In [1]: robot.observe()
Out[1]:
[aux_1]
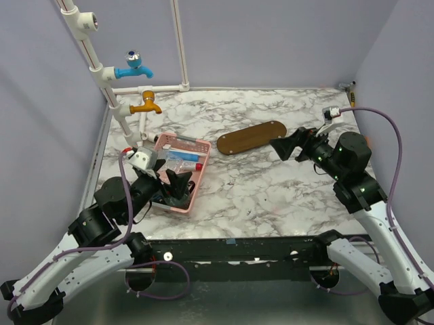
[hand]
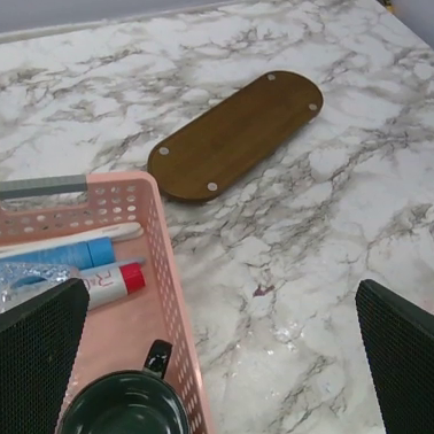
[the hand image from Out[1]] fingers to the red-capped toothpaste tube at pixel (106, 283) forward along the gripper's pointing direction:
0.16 m
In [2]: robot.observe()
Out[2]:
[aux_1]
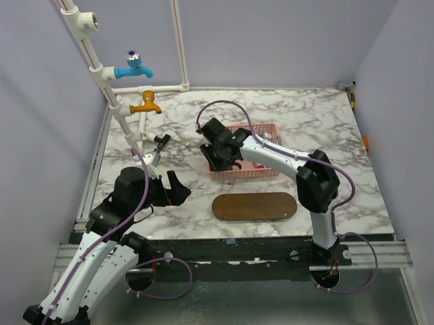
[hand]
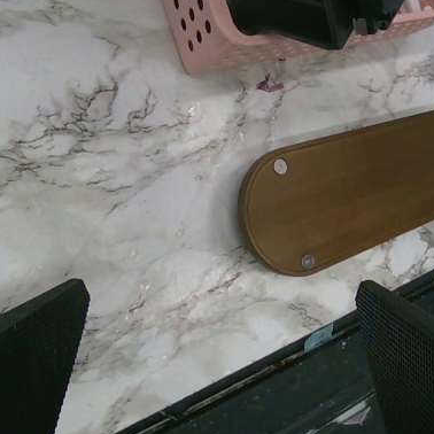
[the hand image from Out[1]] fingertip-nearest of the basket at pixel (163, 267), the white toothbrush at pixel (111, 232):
the basket
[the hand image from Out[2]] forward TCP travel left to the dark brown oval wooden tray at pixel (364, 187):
0.19 m
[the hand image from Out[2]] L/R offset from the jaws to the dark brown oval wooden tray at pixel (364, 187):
0.11 m right
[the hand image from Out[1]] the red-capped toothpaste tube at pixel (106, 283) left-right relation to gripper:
left
